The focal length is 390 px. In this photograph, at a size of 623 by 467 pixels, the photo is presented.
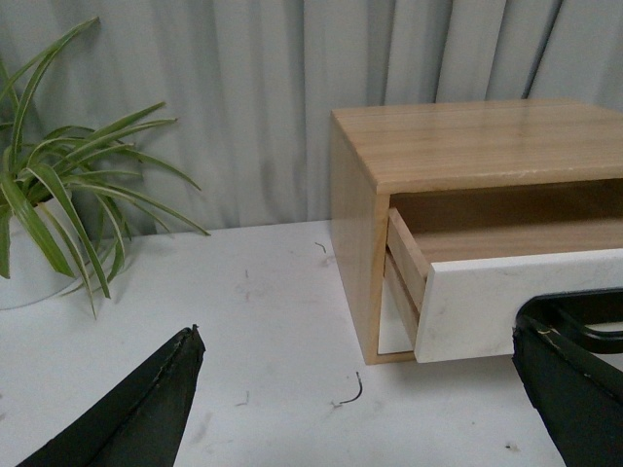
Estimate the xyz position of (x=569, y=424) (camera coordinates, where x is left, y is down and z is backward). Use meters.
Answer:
(-0.055, 0.040, -0.082)

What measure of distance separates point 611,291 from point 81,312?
1.779 ft

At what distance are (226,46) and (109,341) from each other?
0.398 metres

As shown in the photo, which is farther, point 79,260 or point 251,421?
point 79,260

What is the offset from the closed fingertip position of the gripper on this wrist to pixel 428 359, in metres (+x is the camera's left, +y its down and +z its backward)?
(-0.068, 0.057, -0.152)

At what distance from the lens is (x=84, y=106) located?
52.7 centimetres

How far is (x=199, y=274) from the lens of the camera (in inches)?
21.92

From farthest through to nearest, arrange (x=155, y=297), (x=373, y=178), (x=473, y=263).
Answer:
(x=155, y=297) > (x=373, y=178) > (x=473, y=263)

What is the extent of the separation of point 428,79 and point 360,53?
110mm

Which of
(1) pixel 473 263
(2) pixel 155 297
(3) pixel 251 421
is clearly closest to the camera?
(1) pixel 473 263

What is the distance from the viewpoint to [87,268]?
51.4 centimetres

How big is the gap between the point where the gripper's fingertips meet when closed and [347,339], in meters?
0.354

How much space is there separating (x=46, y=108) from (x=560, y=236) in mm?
647

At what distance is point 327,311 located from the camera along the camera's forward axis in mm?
483

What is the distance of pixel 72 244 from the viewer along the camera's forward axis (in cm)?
46.1

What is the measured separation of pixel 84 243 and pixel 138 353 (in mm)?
142

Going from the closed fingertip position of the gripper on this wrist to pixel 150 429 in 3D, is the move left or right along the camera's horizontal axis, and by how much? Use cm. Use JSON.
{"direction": "left", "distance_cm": 4.0}

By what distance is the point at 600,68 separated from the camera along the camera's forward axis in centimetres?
55.0

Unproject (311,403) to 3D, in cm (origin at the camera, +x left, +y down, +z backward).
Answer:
(-0.1, 15.7, -37.1)

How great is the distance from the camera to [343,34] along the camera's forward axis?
51.1 cm

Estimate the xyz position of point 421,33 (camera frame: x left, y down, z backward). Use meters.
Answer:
(-0.150, -0.278, -0.521)

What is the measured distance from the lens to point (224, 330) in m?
0.460

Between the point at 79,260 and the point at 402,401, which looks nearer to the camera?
the point at 402,401

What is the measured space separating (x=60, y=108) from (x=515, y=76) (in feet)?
2.103

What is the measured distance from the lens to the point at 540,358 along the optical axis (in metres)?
0.090

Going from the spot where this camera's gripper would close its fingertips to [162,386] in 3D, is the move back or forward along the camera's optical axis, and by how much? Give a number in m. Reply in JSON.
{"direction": "back", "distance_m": 0.023}

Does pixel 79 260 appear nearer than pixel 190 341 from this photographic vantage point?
No
